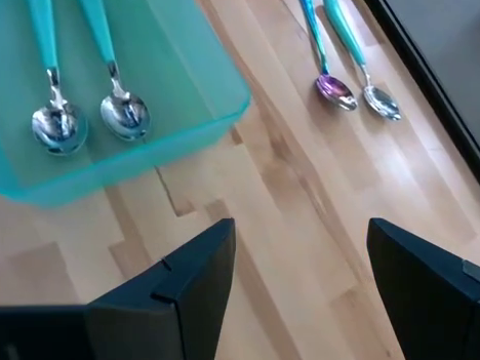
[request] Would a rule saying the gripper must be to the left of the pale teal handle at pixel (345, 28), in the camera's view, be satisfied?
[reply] yes
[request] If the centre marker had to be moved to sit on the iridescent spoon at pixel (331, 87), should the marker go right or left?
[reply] right
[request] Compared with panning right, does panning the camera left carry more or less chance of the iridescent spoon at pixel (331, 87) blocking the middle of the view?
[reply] less
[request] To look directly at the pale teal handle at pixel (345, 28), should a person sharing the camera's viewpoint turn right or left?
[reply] right
